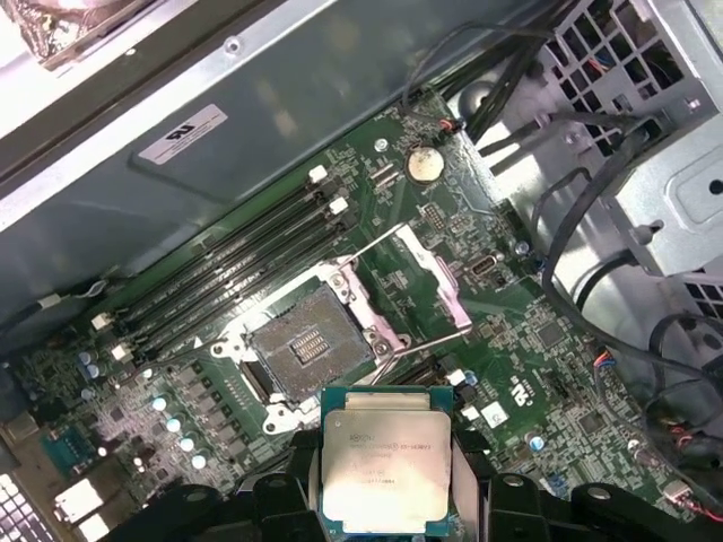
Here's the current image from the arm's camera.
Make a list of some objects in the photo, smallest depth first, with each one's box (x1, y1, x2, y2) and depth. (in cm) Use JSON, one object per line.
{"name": "metal CPU socket", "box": [322, 410, 451, 534], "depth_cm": 14.5}
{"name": "black cable", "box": [541, 130, 716, 384], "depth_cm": 19.2}
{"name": "black cable", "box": [401, 21, 554, 125], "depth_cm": 22.1}
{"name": "black cable", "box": [479, 111, 639, 157], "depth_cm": 23.3}
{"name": "black cable", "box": [0, 279, 108, 338], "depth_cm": 24.5}
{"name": "black cable", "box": [530, 167, 592, 239], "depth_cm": 24.8}
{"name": "black cable", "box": [648, 313, 723, 395], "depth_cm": 25.0}
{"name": "black cable", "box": [644, 379, 723, 432], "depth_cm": 25.4}
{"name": "black cable", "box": [593, 366, 723, 510], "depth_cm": 25.8}
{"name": "black memory slot", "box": [146, 222, 347, 357], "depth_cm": 26.1}
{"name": "green motherboard", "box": [14, 107, 671, 507], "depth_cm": 26.3}
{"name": "metal CPU socket", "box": [251, 286, 374, 402], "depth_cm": 26.4}
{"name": "black memory slot", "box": [125, 206, 324, 333], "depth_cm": 26.5}
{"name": "black cable", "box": [575, 250, 638, 312], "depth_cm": 26.6}
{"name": "black cable", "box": [467, 40, 546, 142], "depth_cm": 26.7}
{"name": "black cable", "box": [435, 36, 524, 102], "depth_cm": 27.0}

